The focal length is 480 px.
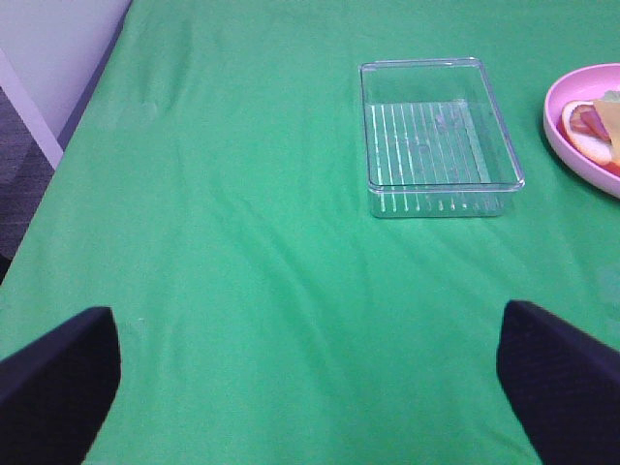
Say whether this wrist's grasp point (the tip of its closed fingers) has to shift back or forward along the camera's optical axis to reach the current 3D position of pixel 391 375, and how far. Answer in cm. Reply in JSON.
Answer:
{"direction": "forward", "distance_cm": 23.7}

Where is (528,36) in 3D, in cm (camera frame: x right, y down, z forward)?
(29.3, -23.2, 64.1)

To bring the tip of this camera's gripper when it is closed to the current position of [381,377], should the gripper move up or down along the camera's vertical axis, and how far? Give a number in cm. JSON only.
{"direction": "down", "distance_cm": 9.2}

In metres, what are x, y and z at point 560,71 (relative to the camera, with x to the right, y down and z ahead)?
(0.308, -0.171, 0.589)

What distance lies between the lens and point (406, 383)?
0.354 meters

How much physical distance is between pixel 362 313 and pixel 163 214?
8.57 inches

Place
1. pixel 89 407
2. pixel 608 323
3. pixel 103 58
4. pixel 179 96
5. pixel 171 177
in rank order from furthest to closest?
1. pixel 103 58
2. pixel 179 96
3. pixel 171 177
4. pixel 608 323
5. pixel 89 407

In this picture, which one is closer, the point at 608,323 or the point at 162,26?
the point at 608,323

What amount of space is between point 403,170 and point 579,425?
41.1cm

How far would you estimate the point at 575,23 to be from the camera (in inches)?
25.78

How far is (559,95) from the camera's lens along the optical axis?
1.721ft

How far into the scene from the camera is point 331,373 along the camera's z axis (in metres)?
0.361

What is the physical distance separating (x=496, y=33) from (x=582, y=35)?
0.360 feet

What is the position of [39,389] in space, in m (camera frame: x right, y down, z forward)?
(-0.049, 0.032, 0.088)

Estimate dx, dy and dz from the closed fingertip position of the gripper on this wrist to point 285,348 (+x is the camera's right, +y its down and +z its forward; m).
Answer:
(-0.018, 0.075, 0.254)

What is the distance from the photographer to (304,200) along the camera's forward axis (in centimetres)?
47.3

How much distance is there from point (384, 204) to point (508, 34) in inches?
14.16

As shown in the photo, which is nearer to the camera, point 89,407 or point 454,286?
point 89,407

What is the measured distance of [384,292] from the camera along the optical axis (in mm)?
402

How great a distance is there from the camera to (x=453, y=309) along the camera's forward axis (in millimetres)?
391

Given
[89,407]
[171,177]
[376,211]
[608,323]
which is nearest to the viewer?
[89,407]

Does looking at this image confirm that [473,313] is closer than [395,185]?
Yes

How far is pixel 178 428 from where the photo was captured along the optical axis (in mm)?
342

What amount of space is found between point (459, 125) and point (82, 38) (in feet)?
1.625

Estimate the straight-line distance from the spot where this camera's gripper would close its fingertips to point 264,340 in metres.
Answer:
0.270

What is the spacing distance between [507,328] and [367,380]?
10.16 inches

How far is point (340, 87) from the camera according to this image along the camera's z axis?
589mm
